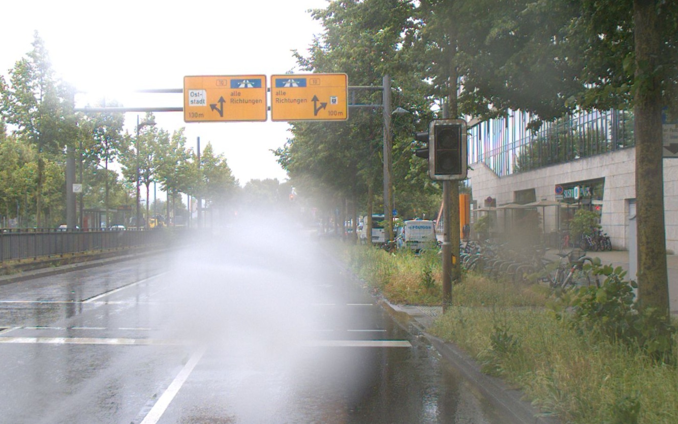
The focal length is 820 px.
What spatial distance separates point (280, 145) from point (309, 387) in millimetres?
17605

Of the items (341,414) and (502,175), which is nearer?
(341,414)

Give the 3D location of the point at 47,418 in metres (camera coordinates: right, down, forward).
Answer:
(-2.27, 1.53, 6.29)

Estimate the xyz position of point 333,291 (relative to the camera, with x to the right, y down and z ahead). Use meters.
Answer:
(-0.46, 5.72, 62.39)

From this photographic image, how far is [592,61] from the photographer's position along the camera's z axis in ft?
33.4

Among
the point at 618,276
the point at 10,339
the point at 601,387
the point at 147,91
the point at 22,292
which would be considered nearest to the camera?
the point at 601,387

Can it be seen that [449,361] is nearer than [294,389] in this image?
Yes

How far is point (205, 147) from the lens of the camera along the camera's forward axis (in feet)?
252

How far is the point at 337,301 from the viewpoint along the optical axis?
62422 millimetres

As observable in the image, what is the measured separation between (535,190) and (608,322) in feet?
164

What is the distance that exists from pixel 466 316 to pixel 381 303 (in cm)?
777

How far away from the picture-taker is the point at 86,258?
29.8 meters

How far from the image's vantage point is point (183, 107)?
104 ft

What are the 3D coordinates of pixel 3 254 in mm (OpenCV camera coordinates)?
(-9037, 1105, 21821)

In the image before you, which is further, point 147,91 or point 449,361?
point 147,91

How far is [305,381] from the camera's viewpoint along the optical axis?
32044mm

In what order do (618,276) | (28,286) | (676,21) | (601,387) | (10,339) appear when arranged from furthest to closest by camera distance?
(28,286) > (10,339) > (676,21) > (618,276) > (601,387)

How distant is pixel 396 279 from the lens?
17.1m

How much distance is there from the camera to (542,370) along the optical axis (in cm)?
691

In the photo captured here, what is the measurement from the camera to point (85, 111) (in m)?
31.7

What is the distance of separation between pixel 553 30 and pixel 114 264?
2443cm

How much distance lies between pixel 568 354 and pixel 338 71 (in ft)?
107

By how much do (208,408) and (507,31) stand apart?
791 inches
